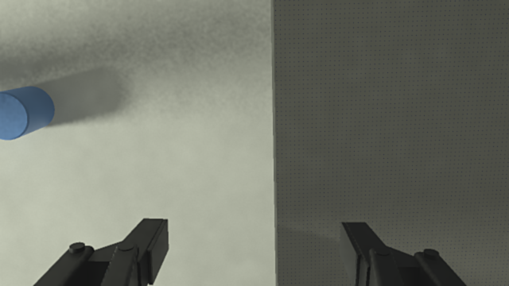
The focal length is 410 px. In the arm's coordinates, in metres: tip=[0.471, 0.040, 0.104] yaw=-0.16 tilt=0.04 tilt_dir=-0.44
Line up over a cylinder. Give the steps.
Cylinder: pixel (24, 111)
Going straight down, the gripper lands at: (248, 141)
Gap right in the picture ≈ -0.143 m
Gap up in the picture ≈ 0.027 m
Picture right, in the arm's axes = (cos(yaw), sin(yaw)) = (cos(-0.16), sin(-0.16)) = (0.987, -0.159)
Picture up, in the arm's axes = (-sin(yaw), cos(yaw)) = (0.159, 0.987)
Move = gap right × picture right + gap up × picture up = -0.143 × (0.987, -0.159) + 0.027 × (0.159, 0.987) = (-0.137, 0.049) m
Target = tip + move = (0.471, 0.040) + (-0.137, 0.049) = (0.334, 0.089) m
Distance to move = √((-0.137)² + 0.049²) = 0.145 m
Lined up before the move (within 0.02 m)? 0.145 ≥ 0.02, so no
